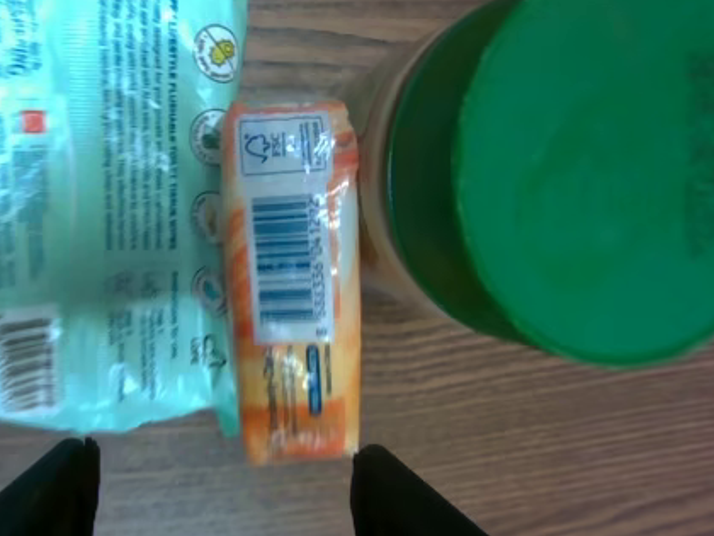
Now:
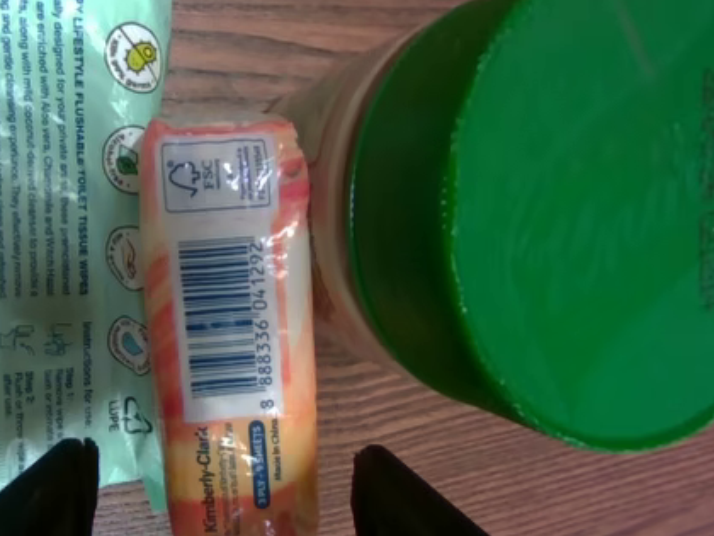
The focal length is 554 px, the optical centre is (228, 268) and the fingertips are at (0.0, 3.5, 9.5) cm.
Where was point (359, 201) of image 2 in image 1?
[395, 165]
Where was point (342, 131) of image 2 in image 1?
[385, 110]
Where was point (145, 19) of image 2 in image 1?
[226, 21]
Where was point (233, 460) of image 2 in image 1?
[293, 375]
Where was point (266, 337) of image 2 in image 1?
[320, 277]
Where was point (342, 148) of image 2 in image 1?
[384, 123]
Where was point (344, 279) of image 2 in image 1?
[385, 230]
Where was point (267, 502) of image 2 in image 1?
[319, 411]
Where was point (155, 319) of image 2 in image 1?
[232, 262]
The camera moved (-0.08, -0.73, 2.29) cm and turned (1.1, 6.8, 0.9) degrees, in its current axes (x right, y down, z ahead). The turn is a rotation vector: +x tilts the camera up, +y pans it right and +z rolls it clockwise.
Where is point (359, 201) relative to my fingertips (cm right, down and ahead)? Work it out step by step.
In image 1: (395, 165)
Lens distortion: small
Without the rotation = (395, 165) rotated by (-1.1, -6.8, -0.9) degrees = (324, 177)
Parallax in x = 324 - 359 = -35 px
Pixels from centre = 324 - 228 = 96 px
Depth = (focal length · move right - pixels from centre · move ahead) / parallax = (554 · (-0.08) - 96 · 2.29) / (-35) = (-44.32 - 219.84) / (-35) = -264.16 / (-35) = 7.5 cm
Right of the camera = (x - centre x) · depth / focal length = (359 - 228) · 7.5 / 554 = 1.8 cm
Down from the camera = (y - centre y) · depth / focal length = (201 - 268) · 7.5 / 554 = -0.9 cm
Offset = (right, down, depth) - fingertips = (1.8, -0.9, 7.5) - (0.0, 3.5, 9.5) = (1.8, -4.4, -2.0) cm
Between the fingers? no
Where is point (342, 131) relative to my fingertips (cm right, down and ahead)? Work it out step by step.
In image 1: (385, 110)
Lens distortion: small
Without the rotation = (385, 110) rotated by (-1.1, -6.8, -0.9) degrees = (313, 123)
Parallax in x = 313 - 342 = -29 px
Pixels from centre = 313 - 228 = 85 px
Depth = (focal length · move right - pixels from centre · move ahead) / parallax = (554 · (-0.08) - 85 · 2.29) / (-29) = (-44.32 - 194.65) / (-29) = -238.97 / (-29) = 8.2 cm
Right of the camera = (x - centre x) · depth / focal length = (342 - 228) · 8.2 / 554 = 1.7 cm
Down from the camera = (y - centre y) · depth / focal length = (131 - 268) · 8.2 / 554 = -2.0 cm
Offset = (right, down, depth) - fingertips = (1.7, -2.0, 8.2) - (0.0, 3.5, 9.5) = (1.7, -5.5, -1.3) cm
Between the fingers? no
